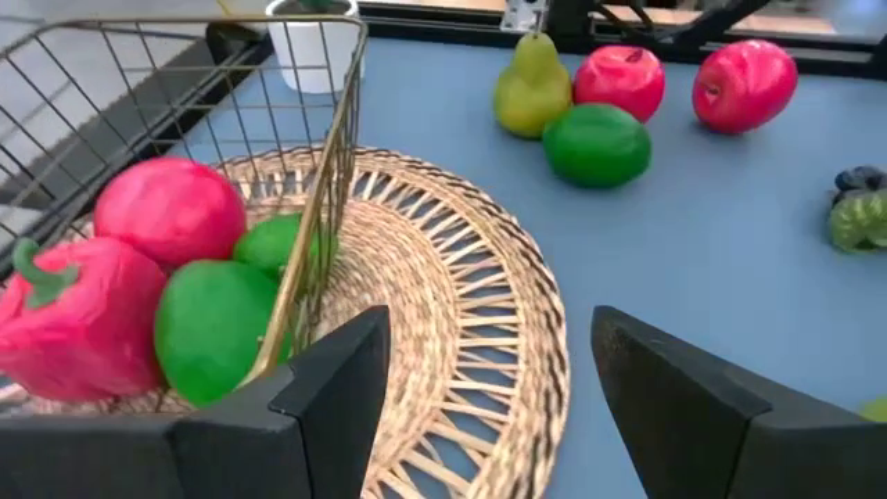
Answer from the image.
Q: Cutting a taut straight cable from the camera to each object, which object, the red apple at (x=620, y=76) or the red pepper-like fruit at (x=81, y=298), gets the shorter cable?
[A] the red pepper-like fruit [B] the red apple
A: [A] the red pepper-like fruit
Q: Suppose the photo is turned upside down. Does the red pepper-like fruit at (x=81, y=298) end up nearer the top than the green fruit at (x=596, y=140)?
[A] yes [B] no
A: [A] yes
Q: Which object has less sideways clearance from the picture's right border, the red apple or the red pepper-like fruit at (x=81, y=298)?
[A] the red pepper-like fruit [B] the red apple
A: [B] the red apple
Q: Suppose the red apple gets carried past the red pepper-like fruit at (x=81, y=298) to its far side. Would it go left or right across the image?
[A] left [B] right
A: [A] left
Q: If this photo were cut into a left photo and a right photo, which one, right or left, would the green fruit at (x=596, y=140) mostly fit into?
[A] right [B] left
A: [A] right
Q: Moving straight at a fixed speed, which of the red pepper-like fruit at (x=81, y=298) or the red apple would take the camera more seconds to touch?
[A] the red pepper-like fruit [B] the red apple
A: [B] the red apple
